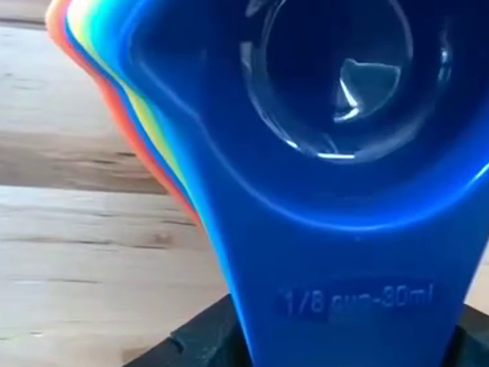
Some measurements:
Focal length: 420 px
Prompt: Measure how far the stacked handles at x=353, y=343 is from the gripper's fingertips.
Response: From the fingertips, the distance to the stacked handles at x=353, y=343 comes to 3.4 centimetres.

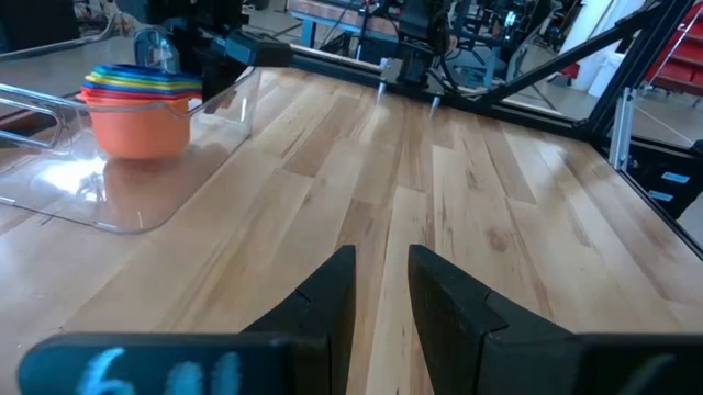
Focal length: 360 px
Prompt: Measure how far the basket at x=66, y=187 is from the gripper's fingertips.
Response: From the fingertips, the distance to the basket at x=66, y=187 comes to 31.8 centimetres.

